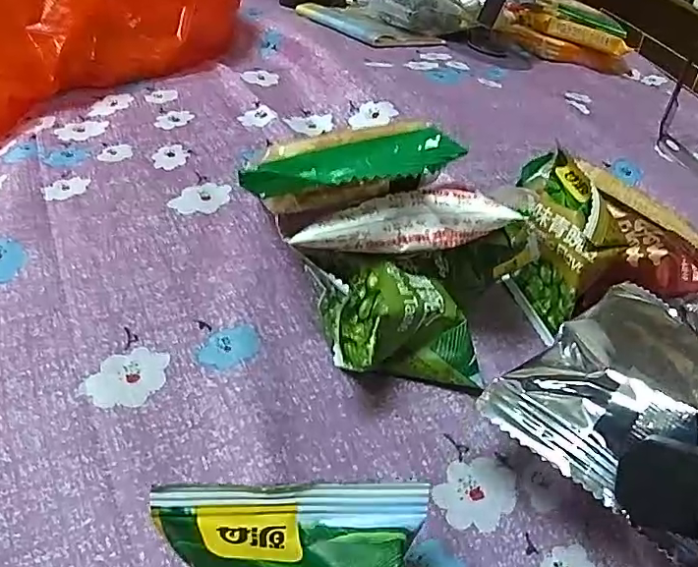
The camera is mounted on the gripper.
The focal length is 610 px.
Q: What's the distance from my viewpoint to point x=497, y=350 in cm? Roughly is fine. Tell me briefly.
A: About 20 centimeters from the camera.
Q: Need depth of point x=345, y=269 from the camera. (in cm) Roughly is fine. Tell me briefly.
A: About 18 centimeters from the camera.
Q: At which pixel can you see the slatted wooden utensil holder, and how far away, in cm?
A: I can't see the slatted wooden utensil holder here.
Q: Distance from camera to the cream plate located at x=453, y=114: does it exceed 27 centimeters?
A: I can't spot any cream plate.
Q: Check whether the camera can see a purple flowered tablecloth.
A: Yep.
